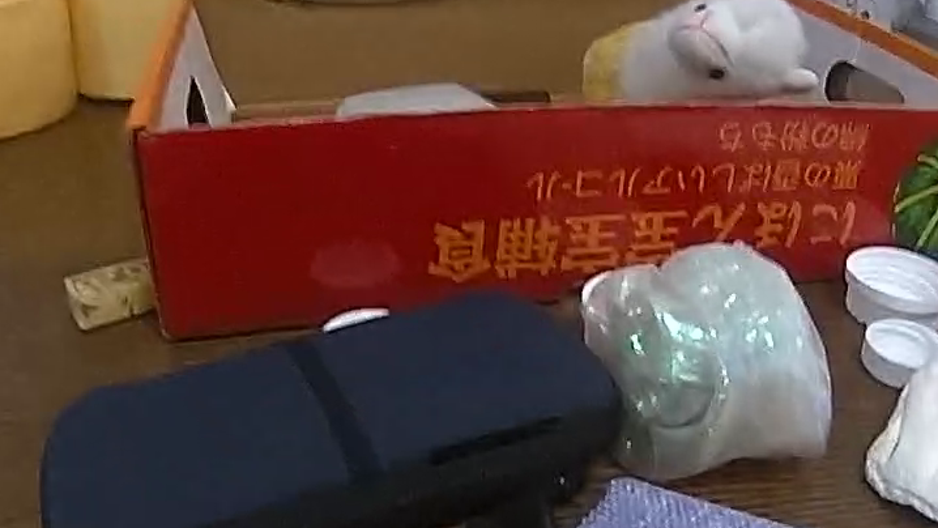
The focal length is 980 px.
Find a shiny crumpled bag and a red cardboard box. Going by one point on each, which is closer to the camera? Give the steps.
Shiny crumpled bag: at (706, 358), depth ≈ 22.6 cm
Red cardboard box: at (589, 224), depth ≈ 31.2 cm
Comparison: 22.6 < 31.2
Answer: shiny crumpled bag
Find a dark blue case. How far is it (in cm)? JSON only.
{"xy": [314, 433], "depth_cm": 21.4}
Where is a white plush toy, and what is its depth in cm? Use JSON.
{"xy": [713, 39], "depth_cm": 35.7}
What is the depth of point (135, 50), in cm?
50.0
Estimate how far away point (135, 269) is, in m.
0.324
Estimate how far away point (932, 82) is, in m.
0.395
